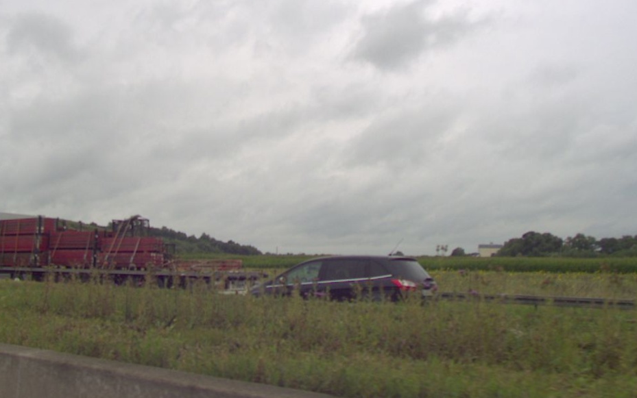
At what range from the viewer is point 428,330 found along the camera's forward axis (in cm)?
452

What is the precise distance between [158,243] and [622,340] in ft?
67.6

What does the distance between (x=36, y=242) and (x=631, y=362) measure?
26479 millimetres

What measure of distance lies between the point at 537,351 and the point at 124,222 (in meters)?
23.1

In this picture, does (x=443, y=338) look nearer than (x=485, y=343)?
No

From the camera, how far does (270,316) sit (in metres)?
5.68

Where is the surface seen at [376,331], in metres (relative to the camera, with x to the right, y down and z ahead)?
(0.40, 0.93, 4.96)

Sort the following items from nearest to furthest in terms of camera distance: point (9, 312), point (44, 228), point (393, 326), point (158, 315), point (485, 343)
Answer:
point (485, 343) < point (393, 326) < point (158, 315) < point (9, 312) < point (44, 228)

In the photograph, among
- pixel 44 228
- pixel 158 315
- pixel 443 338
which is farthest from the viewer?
pixel 44 228

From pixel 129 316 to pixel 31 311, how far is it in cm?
107

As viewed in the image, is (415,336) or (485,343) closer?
(485,343)

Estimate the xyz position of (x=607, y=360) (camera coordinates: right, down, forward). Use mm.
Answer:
(1551, 863, 3924)

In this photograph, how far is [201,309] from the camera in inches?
244

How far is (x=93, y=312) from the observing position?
632 centimetres

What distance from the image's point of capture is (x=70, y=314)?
21.1 ft

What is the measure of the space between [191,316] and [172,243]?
58.2 ft

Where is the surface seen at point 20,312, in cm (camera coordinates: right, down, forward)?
(-290, 107, 632)

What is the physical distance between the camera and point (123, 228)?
25111 millimetres

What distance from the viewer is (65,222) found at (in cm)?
2723

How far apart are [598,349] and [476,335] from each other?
0.69 metres

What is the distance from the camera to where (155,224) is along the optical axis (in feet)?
82.5

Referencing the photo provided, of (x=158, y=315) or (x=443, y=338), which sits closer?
(x=443, y=338)

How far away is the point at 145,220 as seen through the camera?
80.7 feet
